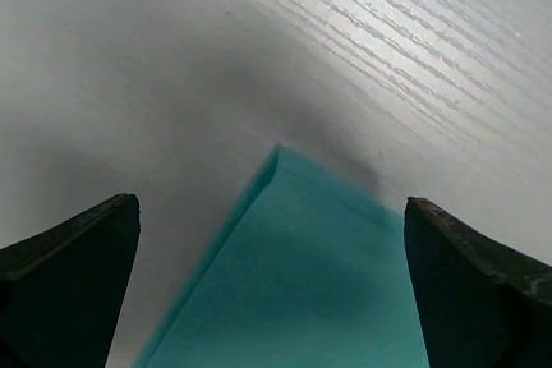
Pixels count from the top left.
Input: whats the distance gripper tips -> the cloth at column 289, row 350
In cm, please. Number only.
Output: 7
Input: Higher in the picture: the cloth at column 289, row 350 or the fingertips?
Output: the fingertips
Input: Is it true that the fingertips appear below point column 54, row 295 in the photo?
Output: no
